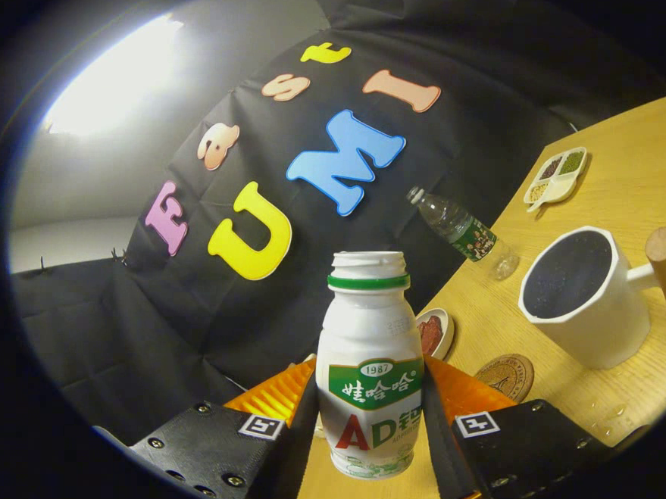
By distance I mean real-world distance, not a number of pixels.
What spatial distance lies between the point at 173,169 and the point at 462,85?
1.324m

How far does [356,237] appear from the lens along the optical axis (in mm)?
789

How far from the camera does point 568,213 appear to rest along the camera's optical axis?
0.256 meters

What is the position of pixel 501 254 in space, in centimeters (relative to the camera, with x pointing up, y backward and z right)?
(-0.6, -31.4, 25.4)

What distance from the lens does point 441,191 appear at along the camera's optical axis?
28.87 inches

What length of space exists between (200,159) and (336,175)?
641mm

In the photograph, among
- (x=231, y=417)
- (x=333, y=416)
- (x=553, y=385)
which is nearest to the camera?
(x=231, y=417)

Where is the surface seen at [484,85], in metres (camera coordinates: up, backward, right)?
(0.795, -0.649, 0.566)

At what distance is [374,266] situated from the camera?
4.03 inches

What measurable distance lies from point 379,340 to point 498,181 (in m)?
0.860

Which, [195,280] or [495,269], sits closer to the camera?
[495,269]

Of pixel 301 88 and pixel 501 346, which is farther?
pixel 301 88

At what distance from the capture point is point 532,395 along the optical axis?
0.129 metres

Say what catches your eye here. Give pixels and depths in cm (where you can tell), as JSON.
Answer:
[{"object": "wooden table", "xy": [647, 166]}, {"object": "white cup", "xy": [583, 299]}, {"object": "round brown coaster", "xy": [508, 376], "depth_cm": 17.5}, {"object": "clear water bottle", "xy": [462, 232]}, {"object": "small dish", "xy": [434, 332], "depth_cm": 37.3}, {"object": "white juice bottle", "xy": [370, 356], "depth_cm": 9.3}]

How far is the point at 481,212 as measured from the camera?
2.314 ft

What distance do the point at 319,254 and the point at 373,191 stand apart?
0.959ft

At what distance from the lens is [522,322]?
8.75 inches

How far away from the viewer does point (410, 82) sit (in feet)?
2.395
